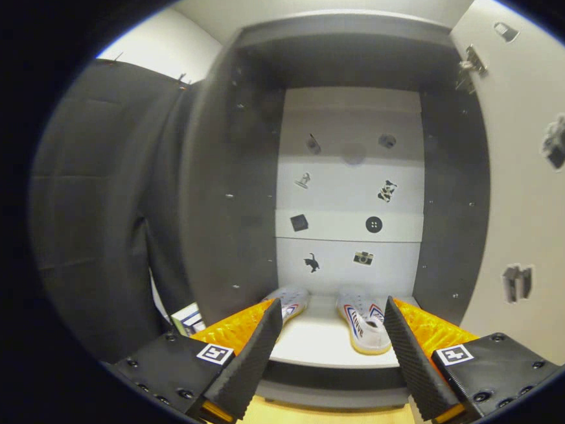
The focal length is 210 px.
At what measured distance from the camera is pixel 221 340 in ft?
0.294

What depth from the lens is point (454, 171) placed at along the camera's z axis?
9.79 inches

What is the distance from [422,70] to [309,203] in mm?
431

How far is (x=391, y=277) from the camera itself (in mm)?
422

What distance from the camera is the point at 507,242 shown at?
0.119 metres

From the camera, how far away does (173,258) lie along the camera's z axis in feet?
2.309

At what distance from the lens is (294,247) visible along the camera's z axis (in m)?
0.489

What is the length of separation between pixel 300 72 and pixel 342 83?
0.378ft

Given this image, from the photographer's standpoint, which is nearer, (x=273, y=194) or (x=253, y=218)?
(x=253, y=218)

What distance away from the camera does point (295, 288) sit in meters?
0.459

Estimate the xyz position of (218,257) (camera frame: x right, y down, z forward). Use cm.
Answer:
(-9.0, 6.7, 27.6)

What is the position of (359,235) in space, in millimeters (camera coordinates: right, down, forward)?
(167, 60, 441)

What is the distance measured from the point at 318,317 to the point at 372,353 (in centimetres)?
15.2

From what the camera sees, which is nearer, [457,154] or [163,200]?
[457,154]

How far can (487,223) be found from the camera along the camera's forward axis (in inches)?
6.23

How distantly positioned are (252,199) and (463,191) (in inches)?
13.63

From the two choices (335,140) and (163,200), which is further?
(163,200)

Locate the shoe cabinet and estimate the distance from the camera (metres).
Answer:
(230,192), 0.306 metres
